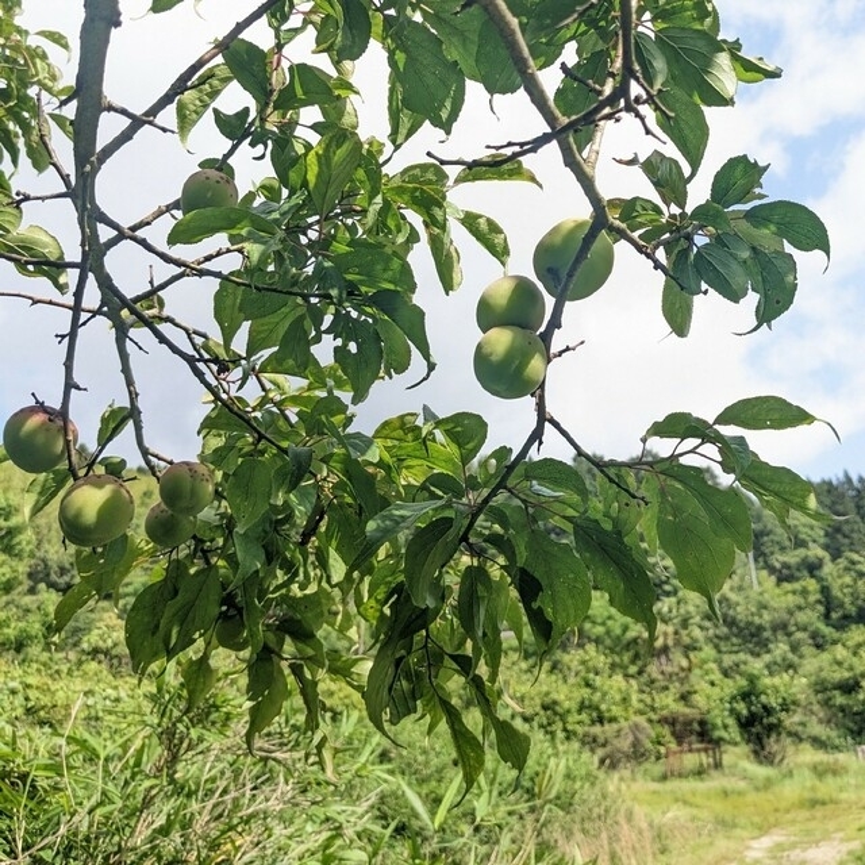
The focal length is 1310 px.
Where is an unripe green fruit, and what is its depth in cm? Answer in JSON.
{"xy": [565, 254], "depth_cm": 72.4}
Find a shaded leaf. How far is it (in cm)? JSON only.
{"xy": [768, 415], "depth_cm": 68.2}
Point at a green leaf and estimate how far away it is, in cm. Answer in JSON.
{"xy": [392, 656], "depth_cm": 73.2}
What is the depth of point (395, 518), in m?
0.651
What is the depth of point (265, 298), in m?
0.759
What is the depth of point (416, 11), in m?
0.781
